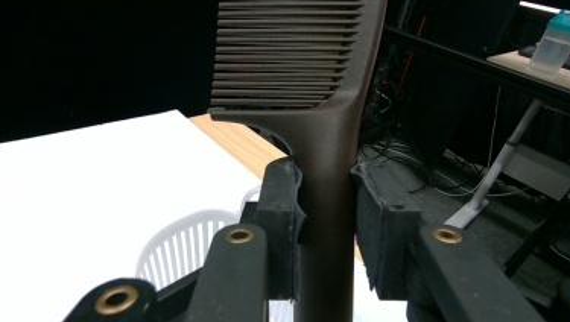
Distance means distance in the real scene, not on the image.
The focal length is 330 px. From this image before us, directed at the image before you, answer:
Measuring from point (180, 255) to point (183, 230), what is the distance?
0.020m

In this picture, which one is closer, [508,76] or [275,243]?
[275,243]

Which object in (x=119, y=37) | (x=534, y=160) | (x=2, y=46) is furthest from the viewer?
(x=534, y=160)

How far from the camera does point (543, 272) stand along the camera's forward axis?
1276 millimetres

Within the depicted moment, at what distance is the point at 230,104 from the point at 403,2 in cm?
197.5

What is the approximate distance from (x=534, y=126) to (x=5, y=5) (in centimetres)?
178.4

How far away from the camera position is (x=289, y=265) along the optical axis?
0.073m

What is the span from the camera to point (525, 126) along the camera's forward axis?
50.15 inches

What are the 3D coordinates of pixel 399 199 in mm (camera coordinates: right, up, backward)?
(26, -9, -74)

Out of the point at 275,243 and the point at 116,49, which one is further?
the point at 116,49

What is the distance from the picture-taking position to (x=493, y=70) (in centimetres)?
83.6

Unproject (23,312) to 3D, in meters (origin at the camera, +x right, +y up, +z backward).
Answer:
(-0.202, -0.117, -0.260)

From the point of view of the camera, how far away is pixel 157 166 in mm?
438

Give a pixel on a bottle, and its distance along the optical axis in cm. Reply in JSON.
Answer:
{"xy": [558, 40], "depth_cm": 87.1}

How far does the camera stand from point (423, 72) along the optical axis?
176.7 cm

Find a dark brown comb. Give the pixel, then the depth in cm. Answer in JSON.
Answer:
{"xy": [310, 82], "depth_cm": 8.6}

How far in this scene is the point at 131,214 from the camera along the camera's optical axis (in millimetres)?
361

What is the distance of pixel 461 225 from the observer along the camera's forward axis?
1.426 metres

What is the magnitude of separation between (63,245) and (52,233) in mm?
22
